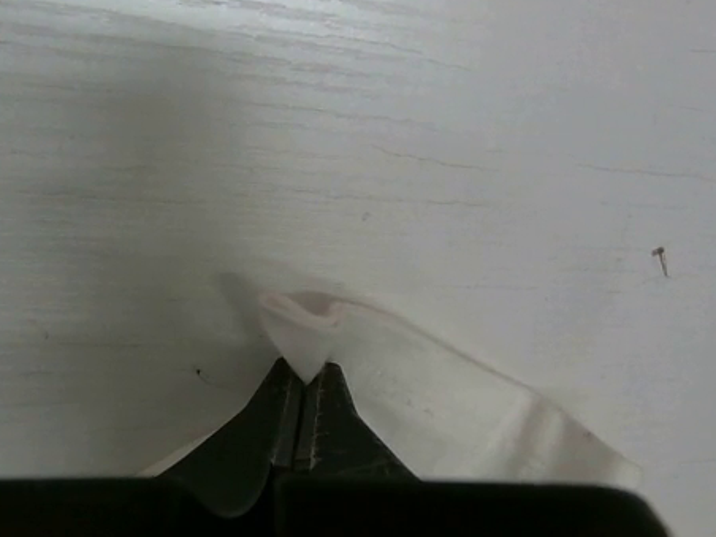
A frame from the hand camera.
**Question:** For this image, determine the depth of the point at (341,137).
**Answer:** The camera is 137 millimetres from the point at (341,137).

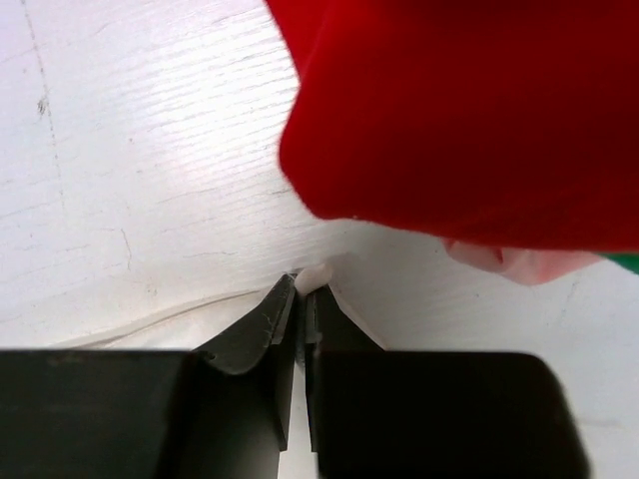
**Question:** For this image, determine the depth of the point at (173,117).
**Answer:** The camera is 145 millimetres from the point at (173,117).

